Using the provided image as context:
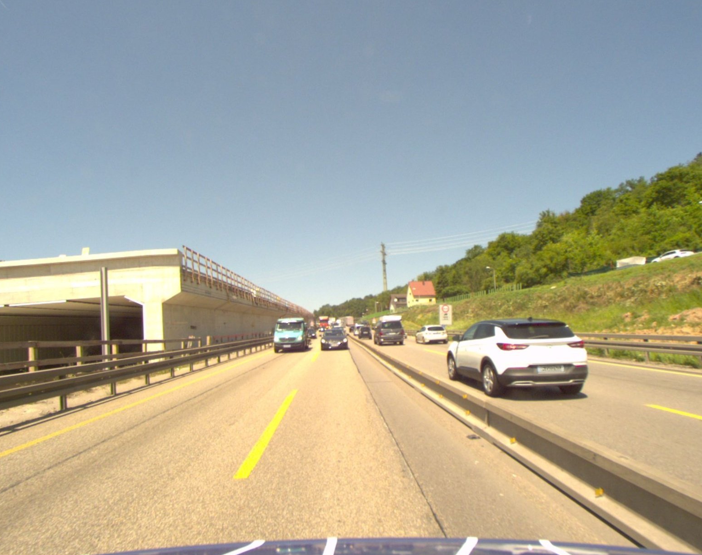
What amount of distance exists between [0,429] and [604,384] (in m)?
10.3

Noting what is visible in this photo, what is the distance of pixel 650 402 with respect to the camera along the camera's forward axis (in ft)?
26.3

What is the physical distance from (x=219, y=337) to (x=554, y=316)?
120ft

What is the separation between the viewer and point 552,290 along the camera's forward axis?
55120 mm

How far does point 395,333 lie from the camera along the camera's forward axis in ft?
97.3

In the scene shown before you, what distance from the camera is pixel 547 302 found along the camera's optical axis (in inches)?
2013

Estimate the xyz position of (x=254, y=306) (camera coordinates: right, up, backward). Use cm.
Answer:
(-1039, -320, -4346)

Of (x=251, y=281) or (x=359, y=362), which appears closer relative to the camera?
(x=359, y=362)

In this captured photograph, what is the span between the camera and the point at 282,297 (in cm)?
6567

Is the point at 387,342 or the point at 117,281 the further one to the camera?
the point at 387,342

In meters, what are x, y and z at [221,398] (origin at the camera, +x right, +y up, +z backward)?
(-3.25, -3.01, -9.87)

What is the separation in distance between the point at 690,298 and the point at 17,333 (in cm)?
5386

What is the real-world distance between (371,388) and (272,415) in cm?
370

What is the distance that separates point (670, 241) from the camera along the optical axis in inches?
2569

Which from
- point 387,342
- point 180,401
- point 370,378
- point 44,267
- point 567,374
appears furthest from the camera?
point 387,342

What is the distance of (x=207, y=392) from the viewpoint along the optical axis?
10865 millimetres

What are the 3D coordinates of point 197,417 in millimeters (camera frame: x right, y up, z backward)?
(-3005, -2723, -7621)

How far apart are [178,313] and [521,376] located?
22813mm

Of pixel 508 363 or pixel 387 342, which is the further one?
pixel 387 342

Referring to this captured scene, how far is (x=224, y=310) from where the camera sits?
35185 millimetres

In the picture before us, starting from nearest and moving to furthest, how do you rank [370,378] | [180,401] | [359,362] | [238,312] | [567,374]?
[567,374]
[180,401]
[370,378]
[359,362]
[238,312]

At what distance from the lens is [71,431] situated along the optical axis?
6817mm

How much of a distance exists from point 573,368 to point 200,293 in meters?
24.0
